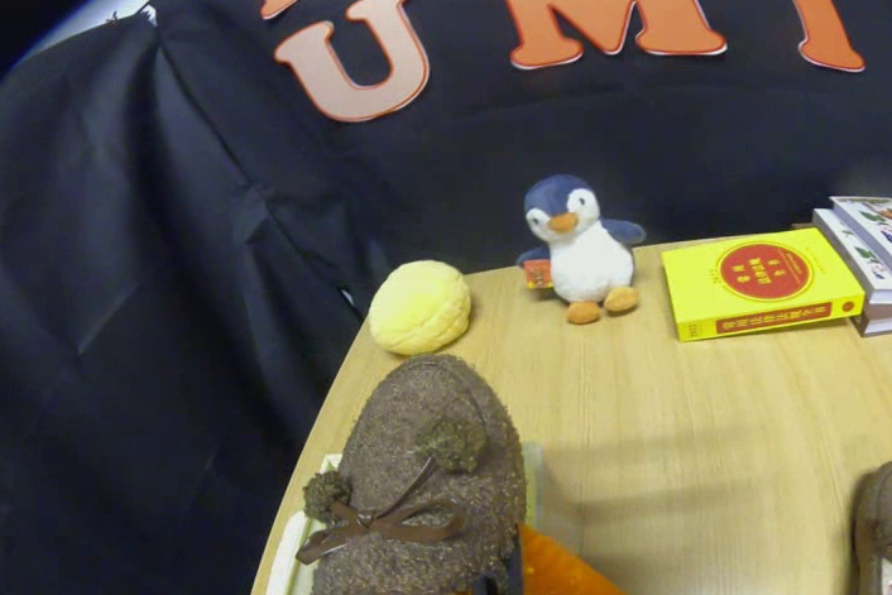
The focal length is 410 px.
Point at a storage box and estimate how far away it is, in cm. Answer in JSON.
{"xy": [291, 571], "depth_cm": 25.2}
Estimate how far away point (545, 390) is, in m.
0.524
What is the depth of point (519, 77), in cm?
54.7
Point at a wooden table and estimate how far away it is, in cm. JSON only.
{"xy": [710, 445], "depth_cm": 39.1}
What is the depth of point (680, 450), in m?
0.400
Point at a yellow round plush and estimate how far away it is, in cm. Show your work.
Position in the image: (420, 306)
Endpoints: (367, 317), (470, 298)
Size in pixels = √((470 − 367)² + (317 − 298)²) = 105 px
Real size ≈ 16.0 cm
Depth = focal length × real size ÷ size in pixels = 410 × 16.0 ÷ 105 = 62.5 cm
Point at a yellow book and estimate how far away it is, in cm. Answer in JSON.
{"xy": [761, 283], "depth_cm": 45.6}
